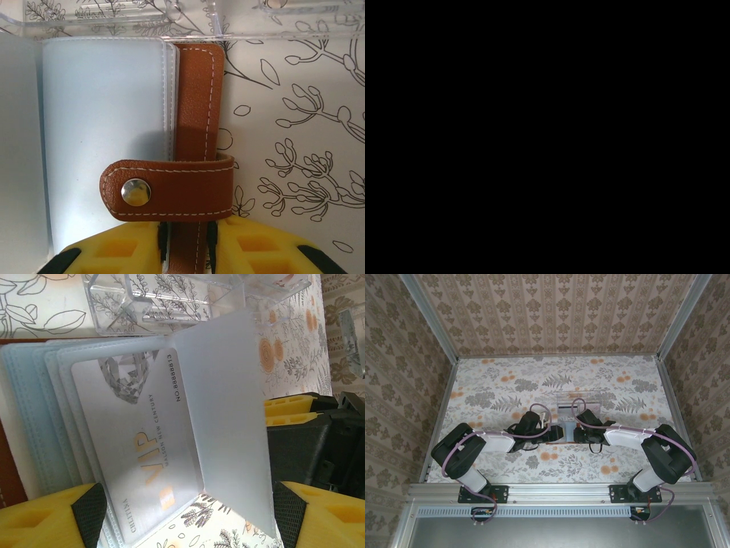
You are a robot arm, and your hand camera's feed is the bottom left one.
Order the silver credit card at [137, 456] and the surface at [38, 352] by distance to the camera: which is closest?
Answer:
surface at [38, 352]
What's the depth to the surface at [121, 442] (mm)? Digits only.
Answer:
100
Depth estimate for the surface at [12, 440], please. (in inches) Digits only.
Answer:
3.2
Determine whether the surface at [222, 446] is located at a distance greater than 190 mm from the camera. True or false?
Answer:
False.
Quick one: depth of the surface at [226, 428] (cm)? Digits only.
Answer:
11.1
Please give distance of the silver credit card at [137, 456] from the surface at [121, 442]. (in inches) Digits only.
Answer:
0.4
